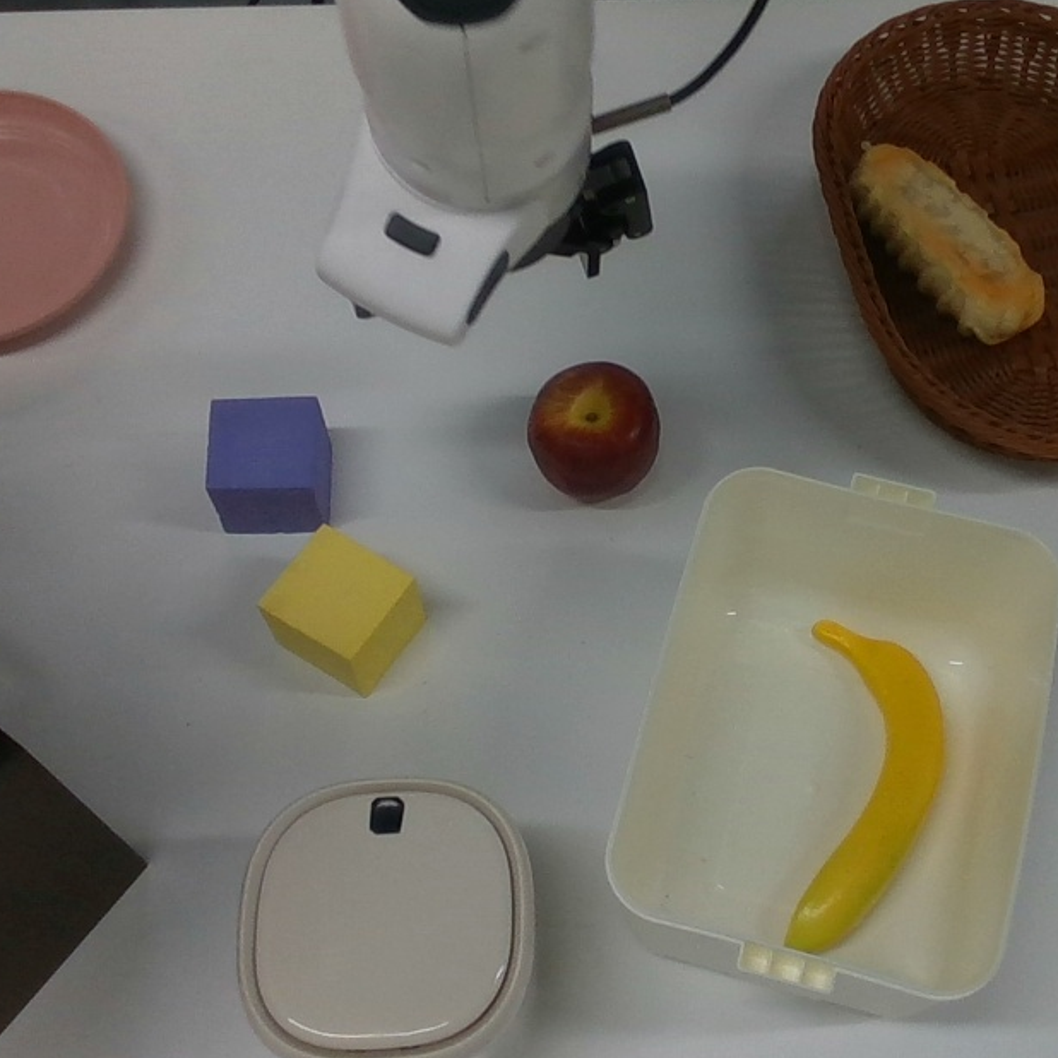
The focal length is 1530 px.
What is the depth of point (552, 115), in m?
0.53
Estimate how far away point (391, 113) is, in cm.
52.6
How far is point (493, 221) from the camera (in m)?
0.59
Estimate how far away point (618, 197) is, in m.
0.71
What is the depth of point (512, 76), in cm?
49.2
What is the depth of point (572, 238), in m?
0.73
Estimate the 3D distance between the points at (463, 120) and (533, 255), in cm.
15.8
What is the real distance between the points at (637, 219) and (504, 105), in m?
0.23
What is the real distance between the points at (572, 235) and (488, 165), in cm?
17.4
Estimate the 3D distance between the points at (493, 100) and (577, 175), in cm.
11.3
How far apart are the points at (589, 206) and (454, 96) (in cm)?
26.3
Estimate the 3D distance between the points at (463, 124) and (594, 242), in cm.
23.8
